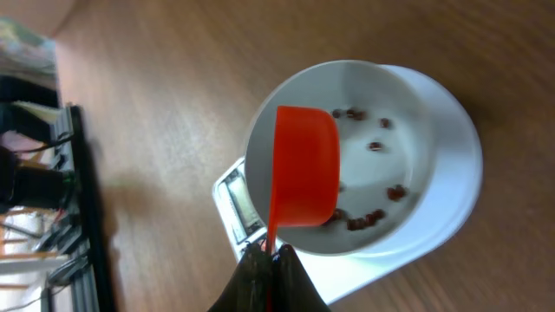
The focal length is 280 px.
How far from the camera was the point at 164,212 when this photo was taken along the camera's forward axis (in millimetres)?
361

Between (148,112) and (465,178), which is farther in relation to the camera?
(148,112)

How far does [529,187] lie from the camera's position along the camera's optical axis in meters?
0.182

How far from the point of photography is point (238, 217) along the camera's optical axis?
277 mm

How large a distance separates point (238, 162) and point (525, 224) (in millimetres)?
229

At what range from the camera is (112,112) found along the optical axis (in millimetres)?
493

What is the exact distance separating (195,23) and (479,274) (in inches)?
17.61

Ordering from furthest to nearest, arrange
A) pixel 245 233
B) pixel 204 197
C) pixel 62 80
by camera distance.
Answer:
pixel 62 80 → pixel 204 197 → pixel 245 233

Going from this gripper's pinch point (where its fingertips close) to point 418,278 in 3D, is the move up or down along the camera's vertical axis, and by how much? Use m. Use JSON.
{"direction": "down", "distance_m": 0.054}

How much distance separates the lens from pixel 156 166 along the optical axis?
0.391 meters

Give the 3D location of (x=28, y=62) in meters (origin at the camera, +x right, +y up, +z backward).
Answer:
(-1.925, 0.726, -2.175)

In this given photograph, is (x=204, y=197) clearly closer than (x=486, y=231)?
No

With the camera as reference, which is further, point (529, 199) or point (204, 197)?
point (204, 197)

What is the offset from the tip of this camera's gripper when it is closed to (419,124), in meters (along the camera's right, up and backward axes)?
(0.084, 0.053, -0.068)

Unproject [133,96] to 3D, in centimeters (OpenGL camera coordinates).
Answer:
(-23.8, 9.9, -46.9)

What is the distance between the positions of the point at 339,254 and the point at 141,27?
539 millimetres

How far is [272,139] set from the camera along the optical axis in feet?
0.695

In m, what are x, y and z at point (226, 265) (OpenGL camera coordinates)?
(-0.050, -0.114, -0.292)

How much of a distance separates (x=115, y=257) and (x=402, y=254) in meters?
0.379

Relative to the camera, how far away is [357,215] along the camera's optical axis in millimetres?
192

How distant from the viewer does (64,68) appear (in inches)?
26.21

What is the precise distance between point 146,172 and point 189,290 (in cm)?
17.8

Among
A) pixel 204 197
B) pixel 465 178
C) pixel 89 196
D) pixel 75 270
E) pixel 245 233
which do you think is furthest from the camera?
pixel 89 196

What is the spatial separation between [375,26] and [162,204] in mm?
322

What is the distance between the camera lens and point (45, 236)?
43.0 cm

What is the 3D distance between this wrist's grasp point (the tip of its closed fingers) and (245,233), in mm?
180

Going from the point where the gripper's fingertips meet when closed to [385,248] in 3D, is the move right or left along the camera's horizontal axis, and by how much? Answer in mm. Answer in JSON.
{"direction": "right", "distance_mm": 72}
